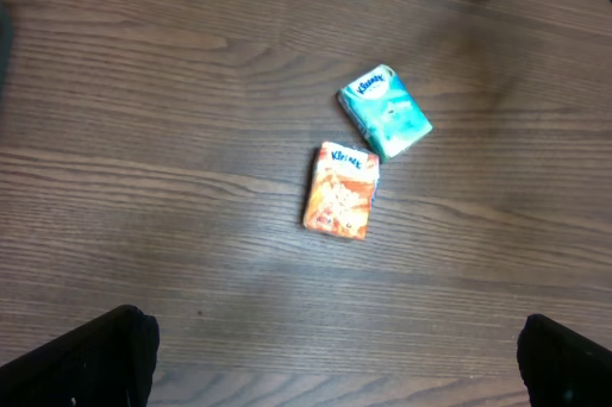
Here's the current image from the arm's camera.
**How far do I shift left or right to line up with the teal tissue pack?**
About 3.6 centimetres right, I think.

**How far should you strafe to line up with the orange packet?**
Something like 0.9 centimetres right.

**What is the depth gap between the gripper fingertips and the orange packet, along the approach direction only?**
Estimated 22.1 centimetres.

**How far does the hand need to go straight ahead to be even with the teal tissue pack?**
26.8 centimetres along the approach axis.

